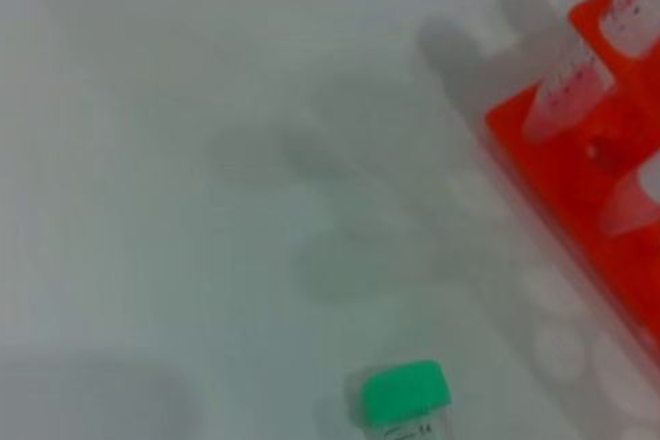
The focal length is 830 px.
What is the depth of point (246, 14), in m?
0.224
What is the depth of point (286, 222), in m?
0.206
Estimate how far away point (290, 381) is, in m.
0.192
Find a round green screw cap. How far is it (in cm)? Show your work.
Position in the image: (405, 392)
Endpoints: (363, 407), (445, 379)
Size in the image = sqrt((445 - 363)^2 + (407 - 379)^2) = 87 px
Physical size: about 2.0 cm
Depth = focal length * physical size / size in the image = 830 * 2.0 / 87 = 19.1 cm
